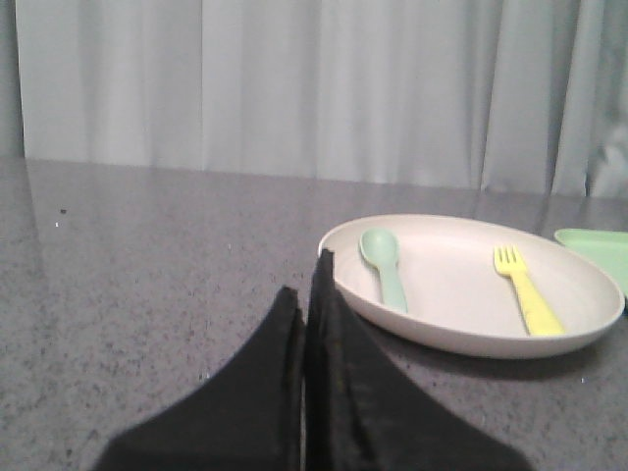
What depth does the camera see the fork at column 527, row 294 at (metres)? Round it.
Roughly 0.37 metres.
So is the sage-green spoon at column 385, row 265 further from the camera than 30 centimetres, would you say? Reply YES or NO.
YES.
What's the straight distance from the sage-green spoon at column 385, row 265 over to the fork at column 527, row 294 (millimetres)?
Around 111 millimetres, point to point.
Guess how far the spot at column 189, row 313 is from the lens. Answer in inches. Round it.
I'd estimate 13 inches.
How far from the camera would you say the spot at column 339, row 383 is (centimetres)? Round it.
I'd estimate 8 centimetres.
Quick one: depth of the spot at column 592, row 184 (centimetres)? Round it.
Depth: 76 centimetres.
